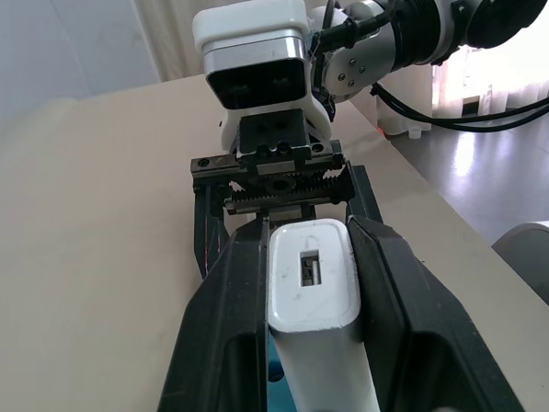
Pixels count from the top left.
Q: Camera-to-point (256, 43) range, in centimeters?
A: I'd estimate 13.1 centimetres.
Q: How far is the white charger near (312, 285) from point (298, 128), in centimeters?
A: The distance is about 9.6 centimetres.
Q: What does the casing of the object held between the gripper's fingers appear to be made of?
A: Hard plastic
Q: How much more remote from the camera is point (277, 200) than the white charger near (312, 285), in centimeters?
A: by 10.3 centimetres
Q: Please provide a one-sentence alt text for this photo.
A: A black robotic gripper holds a white device with a USB port above a pale tabletop, with a robotic arm visible behind it.
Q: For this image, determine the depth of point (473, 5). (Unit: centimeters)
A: That's 24.7 centimetres.
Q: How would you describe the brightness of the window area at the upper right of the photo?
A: It is very bright and appears overexposed.
